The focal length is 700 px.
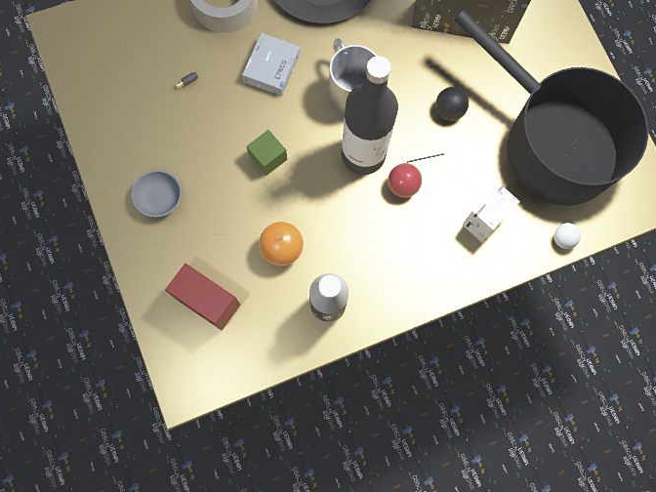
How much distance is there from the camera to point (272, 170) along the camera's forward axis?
117.0cm

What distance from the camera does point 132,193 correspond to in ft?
3.728

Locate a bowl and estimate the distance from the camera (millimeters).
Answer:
(156, 193), 1156 millimeters

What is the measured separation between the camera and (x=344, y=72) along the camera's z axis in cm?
119.8

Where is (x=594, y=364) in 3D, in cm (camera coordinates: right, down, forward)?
(79.4, 35.3, 204.2)

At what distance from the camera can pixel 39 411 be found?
199.2 centimetres

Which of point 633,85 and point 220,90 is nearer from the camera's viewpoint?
point 220,90

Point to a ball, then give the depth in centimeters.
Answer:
[567,235], 111.1 centimeters

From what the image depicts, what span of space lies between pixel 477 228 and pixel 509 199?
70 millimetres

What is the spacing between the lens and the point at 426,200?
3.822 ft

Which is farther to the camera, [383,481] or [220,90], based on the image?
[383,481]

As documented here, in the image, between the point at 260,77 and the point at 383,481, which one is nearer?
the point at 260,77

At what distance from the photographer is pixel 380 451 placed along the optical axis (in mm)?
1976

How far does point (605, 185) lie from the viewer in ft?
3.517

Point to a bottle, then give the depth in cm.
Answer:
(328,297), 96.2 cm

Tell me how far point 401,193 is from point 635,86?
59.74 inches

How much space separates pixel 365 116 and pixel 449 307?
1.136ft

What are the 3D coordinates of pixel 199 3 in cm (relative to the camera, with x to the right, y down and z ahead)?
(-21.5, -40.8, 119.2)

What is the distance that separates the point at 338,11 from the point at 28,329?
1355 millimetres

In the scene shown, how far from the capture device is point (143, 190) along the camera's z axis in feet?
3.784
